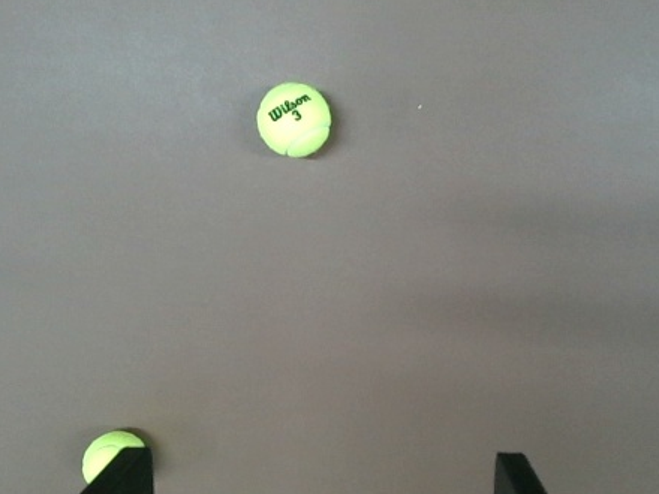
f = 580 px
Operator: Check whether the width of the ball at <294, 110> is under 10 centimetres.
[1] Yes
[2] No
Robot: [1] Yes
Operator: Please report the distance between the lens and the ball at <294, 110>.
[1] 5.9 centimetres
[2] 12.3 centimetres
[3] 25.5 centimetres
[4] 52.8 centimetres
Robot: [4] 52.8 centimetres
